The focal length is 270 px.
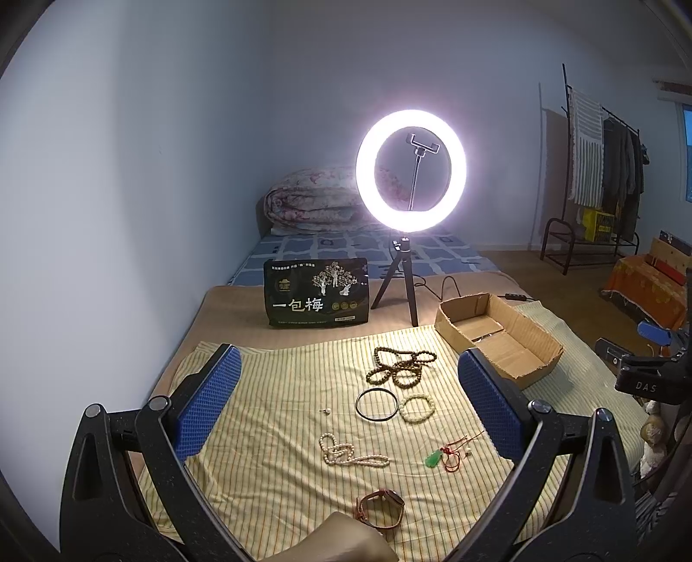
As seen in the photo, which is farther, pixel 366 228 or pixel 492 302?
pixel 366 228

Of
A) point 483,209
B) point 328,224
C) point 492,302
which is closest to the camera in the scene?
point 492,302

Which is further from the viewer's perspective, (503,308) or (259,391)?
(503,308)

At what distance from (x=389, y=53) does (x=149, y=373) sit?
6.808 feet

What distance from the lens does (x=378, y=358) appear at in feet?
1.60

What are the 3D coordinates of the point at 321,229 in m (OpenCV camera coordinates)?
(-0.130, -0.220, 1.348)

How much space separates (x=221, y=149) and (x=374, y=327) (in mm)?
770

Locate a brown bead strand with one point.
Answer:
(400, 365)

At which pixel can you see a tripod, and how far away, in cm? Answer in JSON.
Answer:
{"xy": [405, 248], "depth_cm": 58.7}

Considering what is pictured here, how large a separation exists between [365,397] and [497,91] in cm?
224.0

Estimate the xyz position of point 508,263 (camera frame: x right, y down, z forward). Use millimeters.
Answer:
(1235, -72, 1766)

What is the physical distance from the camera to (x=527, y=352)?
1.494ft

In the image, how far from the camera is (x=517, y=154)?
1.69m

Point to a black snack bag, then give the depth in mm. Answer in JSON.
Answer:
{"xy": [316, 294], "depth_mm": 588}

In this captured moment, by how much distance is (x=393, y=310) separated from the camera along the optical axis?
0.67 metres

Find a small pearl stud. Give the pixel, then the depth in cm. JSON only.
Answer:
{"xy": [328, 411], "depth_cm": 38.2}

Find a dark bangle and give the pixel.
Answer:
[376, 404]

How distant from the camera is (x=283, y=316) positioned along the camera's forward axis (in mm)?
584

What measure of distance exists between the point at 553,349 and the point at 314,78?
6.139 ft

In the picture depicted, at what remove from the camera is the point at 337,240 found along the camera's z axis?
1233 mm

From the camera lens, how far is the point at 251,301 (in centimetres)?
70.2

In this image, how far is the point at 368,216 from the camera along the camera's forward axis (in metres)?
1.36

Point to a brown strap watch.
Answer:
(383, 508)
